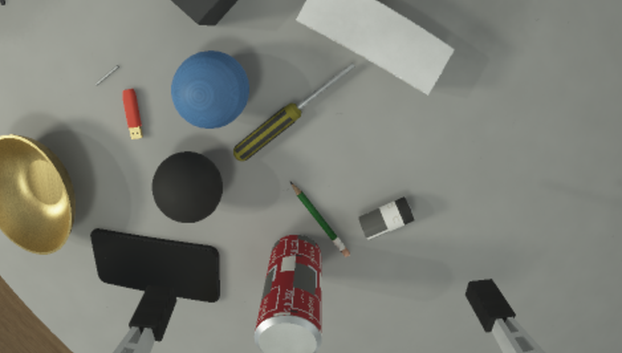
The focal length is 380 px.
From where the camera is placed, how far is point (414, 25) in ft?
0.91

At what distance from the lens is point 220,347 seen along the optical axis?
1.504 feet

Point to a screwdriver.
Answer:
(280,121)

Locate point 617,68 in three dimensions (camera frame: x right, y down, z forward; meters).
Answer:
(0.346, -0.117, 0.322)

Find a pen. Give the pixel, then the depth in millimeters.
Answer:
(320, 220), 381 millimeters

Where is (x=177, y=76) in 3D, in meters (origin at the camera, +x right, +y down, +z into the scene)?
(-0.107, -0.080, 0.286)

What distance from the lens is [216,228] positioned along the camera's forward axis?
39.4 centimetres

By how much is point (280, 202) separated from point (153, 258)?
0.534 feet

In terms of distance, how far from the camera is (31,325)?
174.0 cm

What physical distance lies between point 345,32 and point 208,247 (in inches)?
10.20

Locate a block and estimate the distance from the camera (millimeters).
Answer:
[375, 32], 279 millimeters

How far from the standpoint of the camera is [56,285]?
436mm

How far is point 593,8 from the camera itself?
0.30 meters

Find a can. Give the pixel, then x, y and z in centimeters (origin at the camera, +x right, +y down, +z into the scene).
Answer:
(291, 301), at (-1.5, 9.8, 28.8)

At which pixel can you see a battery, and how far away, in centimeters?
(386,218), 36.0 centimeters

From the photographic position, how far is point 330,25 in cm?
27.8

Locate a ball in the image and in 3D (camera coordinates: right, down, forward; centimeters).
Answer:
[210, 89], at (-7.6, -6.6, 27.8)

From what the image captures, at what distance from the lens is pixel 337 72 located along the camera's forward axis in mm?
336
